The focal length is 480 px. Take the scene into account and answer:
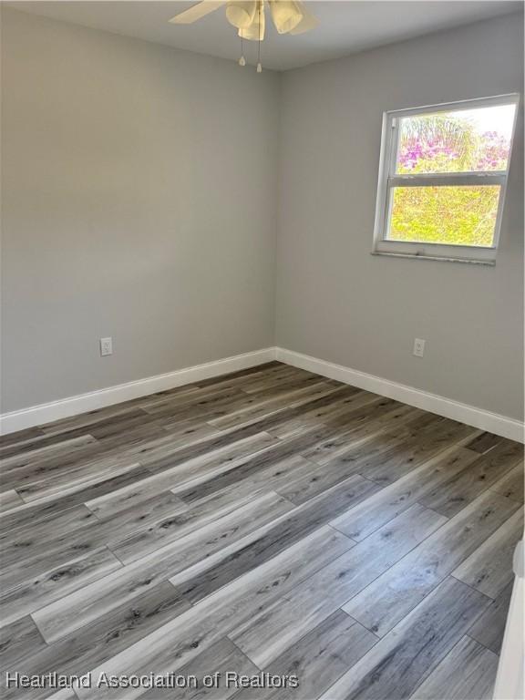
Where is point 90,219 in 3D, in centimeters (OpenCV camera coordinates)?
(-108, -82, 301)

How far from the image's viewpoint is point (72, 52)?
275 cm

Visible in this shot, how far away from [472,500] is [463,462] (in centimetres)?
37

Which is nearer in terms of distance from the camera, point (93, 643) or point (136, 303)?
point (93, 643)

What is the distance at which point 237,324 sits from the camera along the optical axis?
13.3 ft

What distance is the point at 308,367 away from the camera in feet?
13.5

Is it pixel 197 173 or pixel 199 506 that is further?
pixel 197 173

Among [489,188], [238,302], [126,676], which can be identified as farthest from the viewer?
[238,302]

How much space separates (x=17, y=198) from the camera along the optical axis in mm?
2707

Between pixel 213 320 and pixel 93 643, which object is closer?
pixel 93 643

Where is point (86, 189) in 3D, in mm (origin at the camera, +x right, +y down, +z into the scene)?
(-1083, -988, 2955)

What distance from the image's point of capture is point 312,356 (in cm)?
409

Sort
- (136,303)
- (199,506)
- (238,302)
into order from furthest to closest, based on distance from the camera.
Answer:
(238,302)
(136,303)
(199,506)

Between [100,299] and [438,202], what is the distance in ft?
7.46

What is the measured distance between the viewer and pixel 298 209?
3891 millimetres

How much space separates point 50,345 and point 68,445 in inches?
25.4

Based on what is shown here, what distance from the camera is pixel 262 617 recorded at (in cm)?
167

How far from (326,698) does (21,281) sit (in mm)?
2549

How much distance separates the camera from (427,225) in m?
3.16

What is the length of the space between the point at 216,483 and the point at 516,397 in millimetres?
1831

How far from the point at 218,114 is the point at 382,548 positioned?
3043mm

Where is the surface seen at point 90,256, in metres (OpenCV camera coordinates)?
(-1.09, -0.59, 3.06)

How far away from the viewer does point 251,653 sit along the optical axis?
5.05ft
